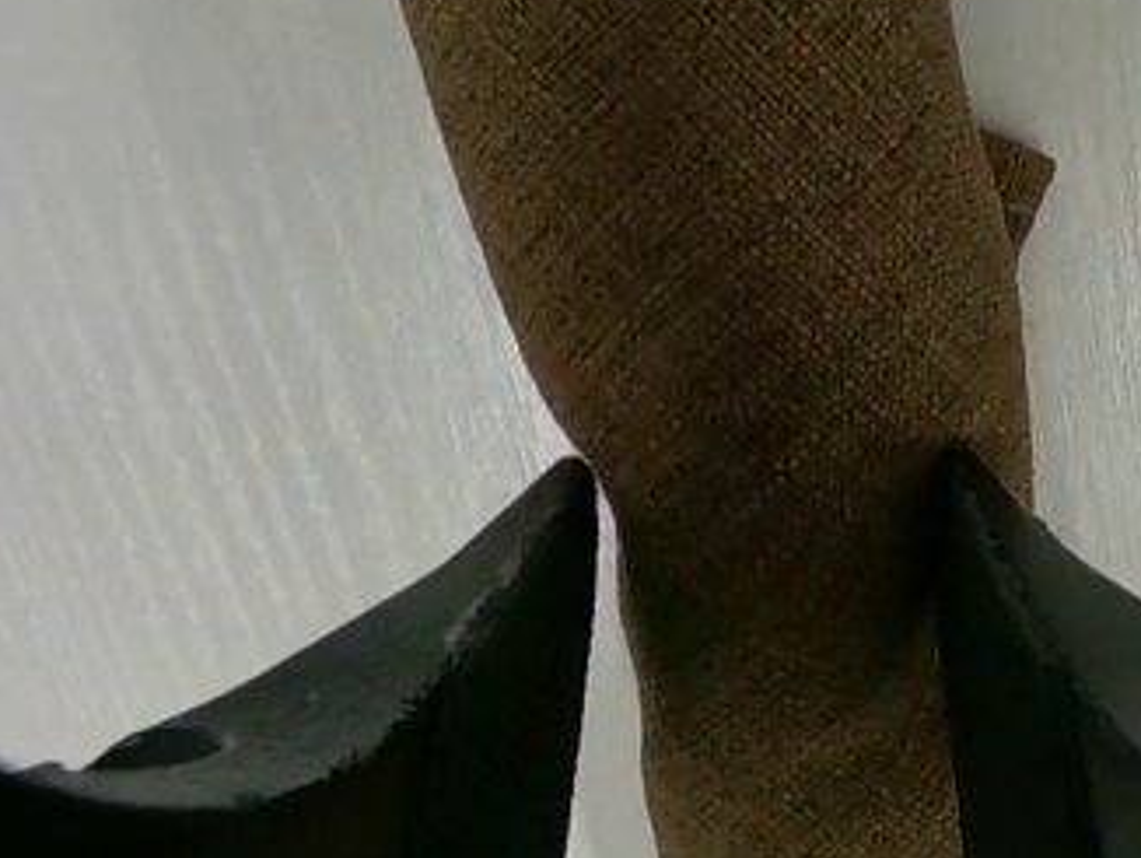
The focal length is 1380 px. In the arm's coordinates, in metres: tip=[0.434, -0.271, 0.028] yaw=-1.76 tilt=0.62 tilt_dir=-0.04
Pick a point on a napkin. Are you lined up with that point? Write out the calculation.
Napkin: at (684, 75)
Going straight down, the gripper lands at: (756, 460)
Offset right in the image ≈ -0.005 m
Offset up in the image ≈ 0.043 m
Image right, in the arm's axes = (cos(yaw), sin(yaw)) = (cos(-1.76), sin(-1.76)) = (-0.188, -0.982)
Image up, in the arm's axes = (-sin(yaw), cos(yaw)) = (0.982, -0.188)
Move = offset right × image right + offset up × image up = -0.005 × (-0.188, -0.982) + 0.043 × (0.982, -0.188) = (0.043, -0.003) m
Target = tip + move = (0.434, -0.271) + (0.043, -0.003) = (0.477, -0.274) m
Distance to move = √(0.043² + (-0.003)²) = 0.043 m
Lined up (within 0.02 m)? 0.043 ≥ 0.02, so no
